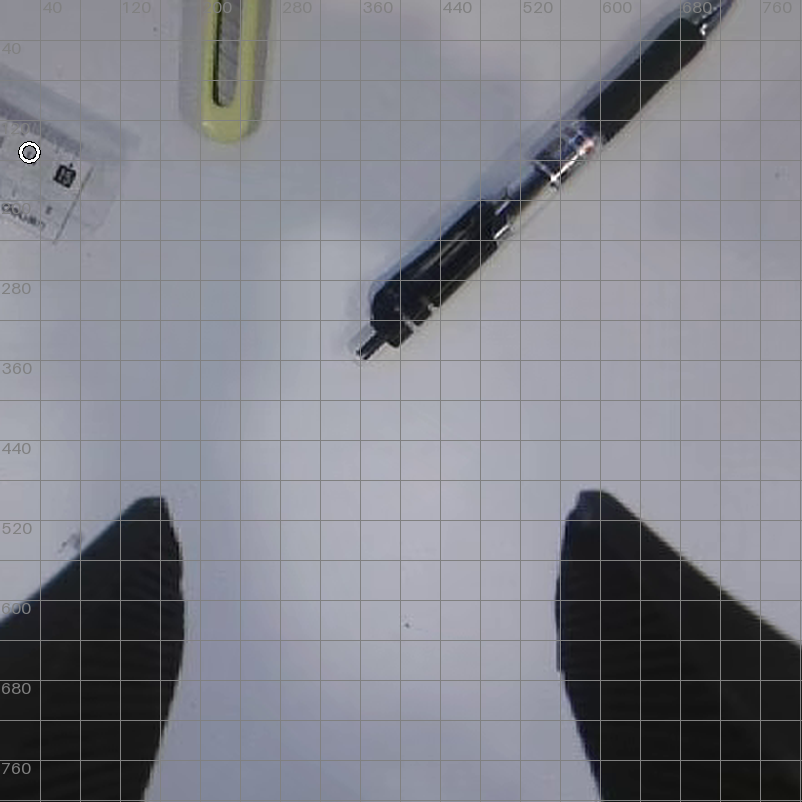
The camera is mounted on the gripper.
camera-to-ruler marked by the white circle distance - 25 cm.
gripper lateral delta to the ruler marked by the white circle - Left: 9 cm.
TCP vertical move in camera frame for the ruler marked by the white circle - Up.
